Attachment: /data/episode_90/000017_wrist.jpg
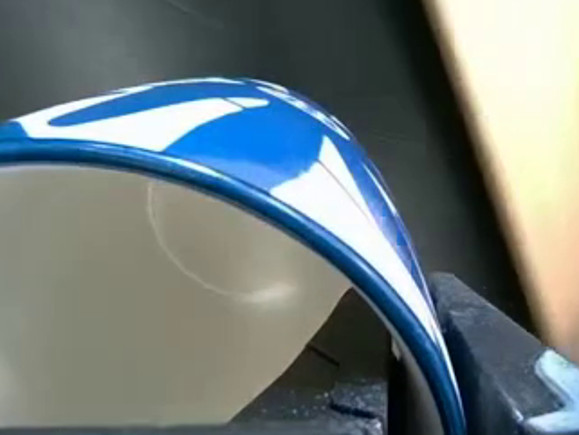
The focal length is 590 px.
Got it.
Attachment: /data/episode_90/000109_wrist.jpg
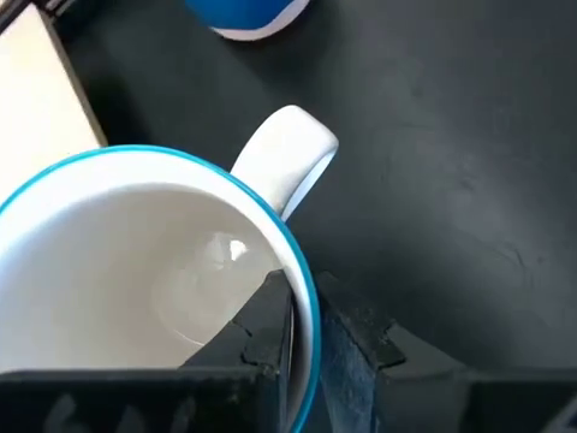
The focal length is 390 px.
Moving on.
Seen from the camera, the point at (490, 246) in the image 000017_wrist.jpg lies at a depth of 26.8 cm.
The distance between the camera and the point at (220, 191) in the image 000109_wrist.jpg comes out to 10.2 cm.
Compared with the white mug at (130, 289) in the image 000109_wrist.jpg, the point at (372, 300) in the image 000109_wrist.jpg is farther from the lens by 11.9 cm.
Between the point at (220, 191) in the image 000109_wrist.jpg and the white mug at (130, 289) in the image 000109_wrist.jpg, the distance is 6.5 cm.
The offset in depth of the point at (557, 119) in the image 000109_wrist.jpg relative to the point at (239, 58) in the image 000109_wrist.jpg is -7.3 cm.
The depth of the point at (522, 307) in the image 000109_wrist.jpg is 23.3 cm.
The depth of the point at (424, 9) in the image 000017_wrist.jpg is 24.3 cm.
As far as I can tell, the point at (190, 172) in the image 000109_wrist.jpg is 10.4 cm from the camera.
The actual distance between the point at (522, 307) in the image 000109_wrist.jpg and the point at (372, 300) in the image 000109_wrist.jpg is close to 8.5 cm.
